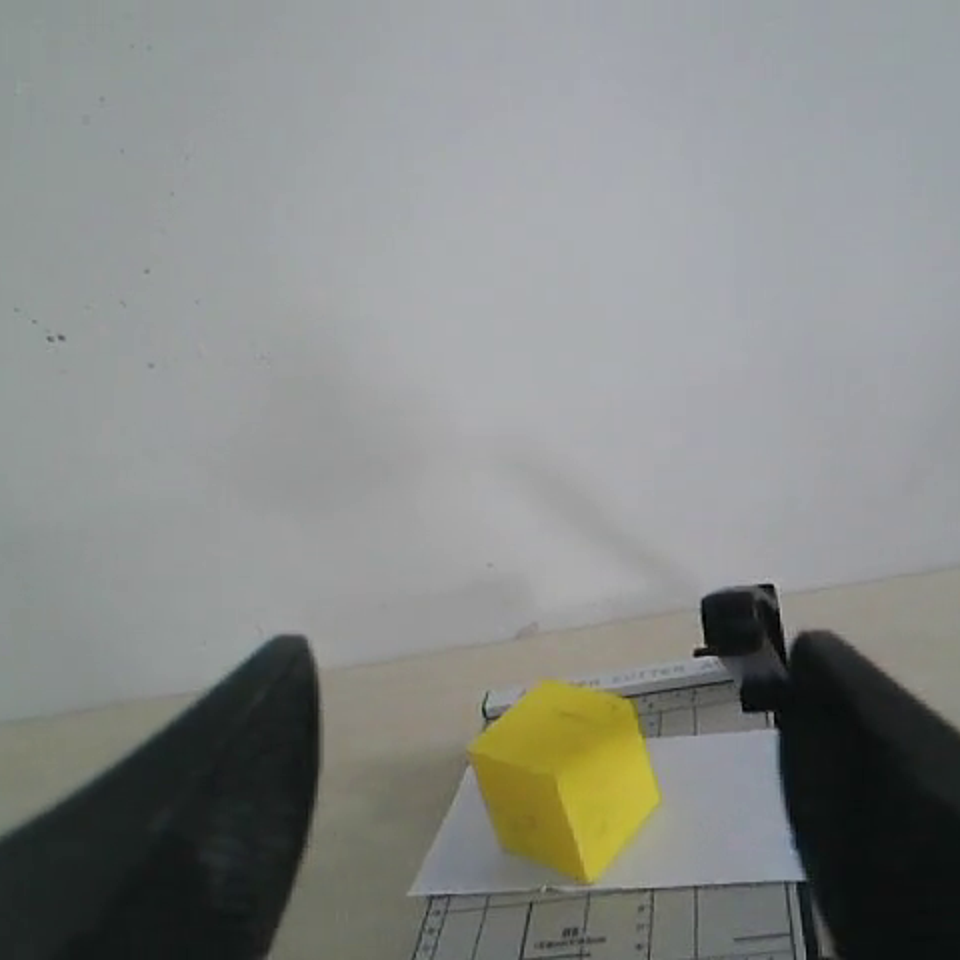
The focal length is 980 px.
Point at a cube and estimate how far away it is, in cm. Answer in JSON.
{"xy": [565, 775], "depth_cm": 45.2}
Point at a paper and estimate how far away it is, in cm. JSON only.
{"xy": [715, 831], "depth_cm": 47.7}
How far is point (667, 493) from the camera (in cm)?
72.5
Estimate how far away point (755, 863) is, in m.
0.451
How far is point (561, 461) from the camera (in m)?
0.728
